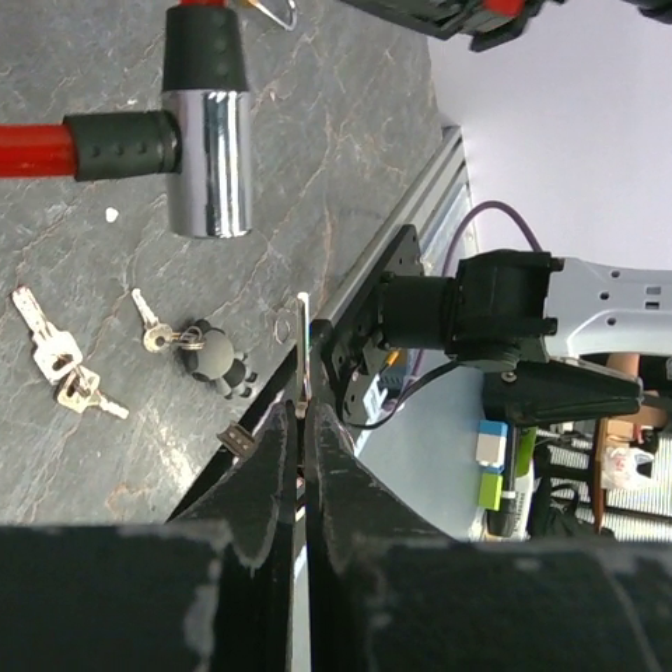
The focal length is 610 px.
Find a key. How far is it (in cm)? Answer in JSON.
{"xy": [55, 353], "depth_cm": 25.2}
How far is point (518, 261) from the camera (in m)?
0.445
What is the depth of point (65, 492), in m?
0.264
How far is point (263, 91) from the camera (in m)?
0.373
